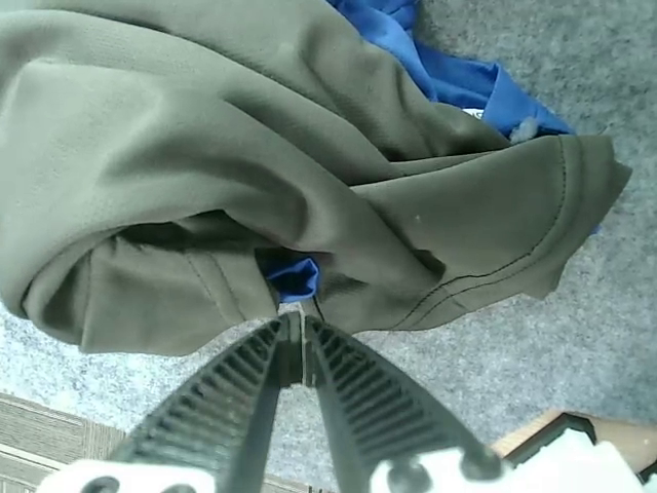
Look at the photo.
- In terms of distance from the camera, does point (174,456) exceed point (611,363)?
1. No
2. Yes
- 1. No
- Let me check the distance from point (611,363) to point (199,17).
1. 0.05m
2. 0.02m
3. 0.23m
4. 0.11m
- 3. 0.23m
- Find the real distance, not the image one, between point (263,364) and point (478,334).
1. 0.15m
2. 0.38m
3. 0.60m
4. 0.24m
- 1. 0.15m
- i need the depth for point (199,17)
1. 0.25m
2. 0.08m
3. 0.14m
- 3. 0.14m
